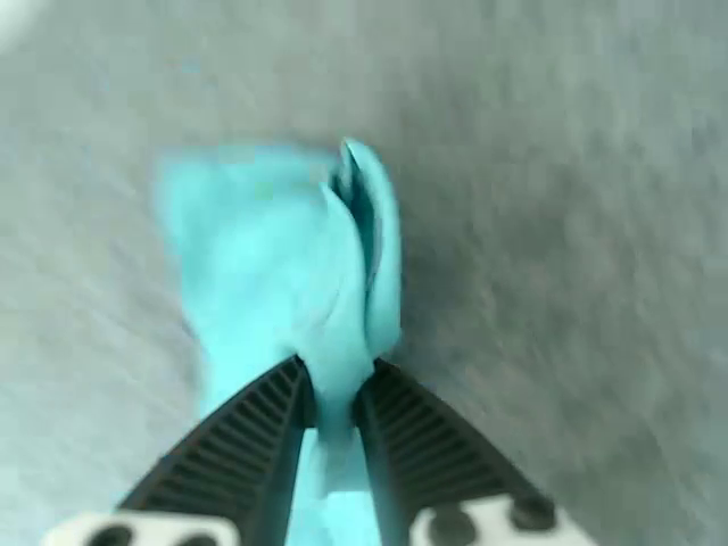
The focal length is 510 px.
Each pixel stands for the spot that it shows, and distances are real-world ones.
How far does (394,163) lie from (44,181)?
0.23 metres

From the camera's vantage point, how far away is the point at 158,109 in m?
0.32

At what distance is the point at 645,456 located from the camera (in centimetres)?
25.1

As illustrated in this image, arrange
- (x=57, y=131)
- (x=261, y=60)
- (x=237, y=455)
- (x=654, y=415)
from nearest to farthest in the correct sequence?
(x=237, y=455)
(x=654, y=415)
(x=261, y=60)
(x=57, y=131)

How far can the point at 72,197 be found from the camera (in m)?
0.33

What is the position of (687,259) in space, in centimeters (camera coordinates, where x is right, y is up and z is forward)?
(15.8, 0.7, 25.1)

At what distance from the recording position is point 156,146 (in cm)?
31.9

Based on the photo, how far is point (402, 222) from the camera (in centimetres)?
28.3

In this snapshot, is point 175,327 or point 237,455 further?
point 175,327

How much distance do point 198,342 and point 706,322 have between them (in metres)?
0.27

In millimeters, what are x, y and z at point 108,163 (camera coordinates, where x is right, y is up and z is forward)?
(-161, 70, 327)

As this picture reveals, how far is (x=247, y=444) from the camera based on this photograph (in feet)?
0.32

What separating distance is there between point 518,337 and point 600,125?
4.54 inches

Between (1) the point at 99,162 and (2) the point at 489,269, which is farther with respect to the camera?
(1) the point at 99,162

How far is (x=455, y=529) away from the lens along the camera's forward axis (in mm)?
75

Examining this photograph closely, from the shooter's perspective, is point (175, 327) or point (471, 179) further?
point (175, 327)

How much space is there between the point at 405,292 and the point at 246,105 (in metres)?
0.15

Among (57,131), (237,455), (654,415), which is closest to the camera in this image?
(237,455)

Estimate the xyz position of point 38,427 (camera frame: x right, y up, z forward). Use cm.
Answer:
(-21.0, -10.0, 33.4)

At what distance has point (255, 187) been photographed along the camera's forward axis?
0.888ft

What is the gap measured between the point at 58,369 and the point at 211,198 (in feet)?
0.53

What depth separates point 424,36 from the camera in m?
0.28
